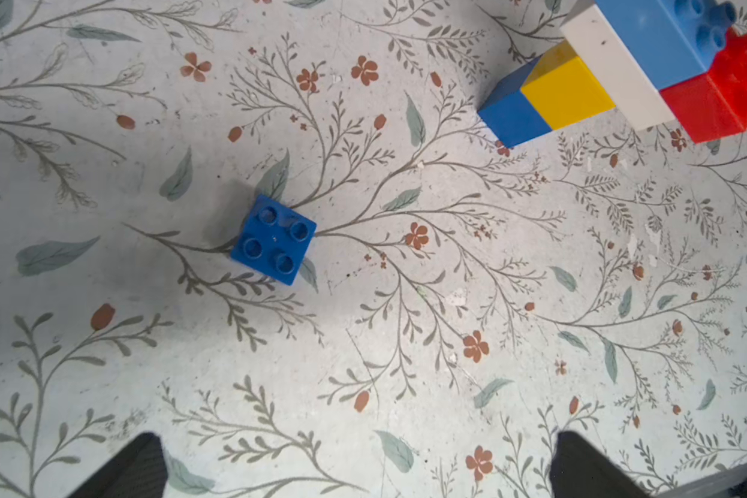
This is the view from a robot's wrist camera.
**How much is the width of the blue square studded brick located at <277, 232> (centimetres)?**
3.1cm

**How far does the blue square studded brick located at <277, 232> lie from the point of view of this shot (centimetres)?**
19.1cm

